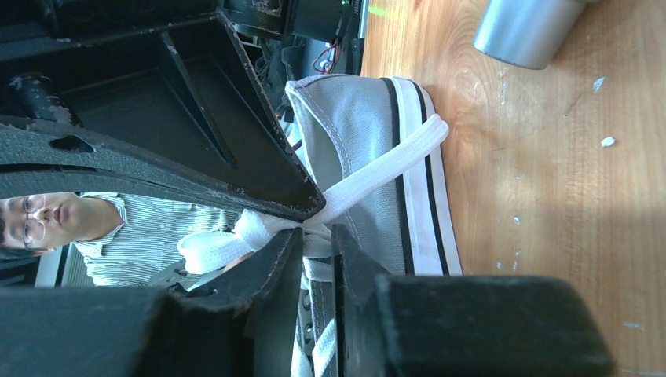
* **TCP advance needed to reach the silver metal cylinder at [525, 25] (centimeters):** 2
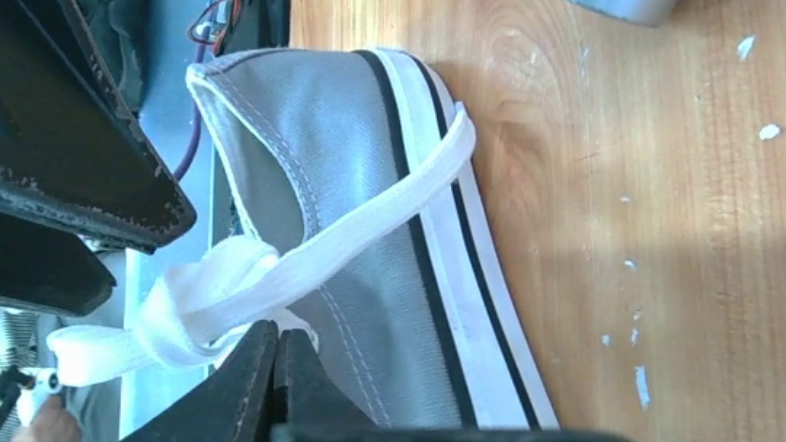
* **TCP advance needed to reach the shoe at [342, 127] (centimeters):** 7
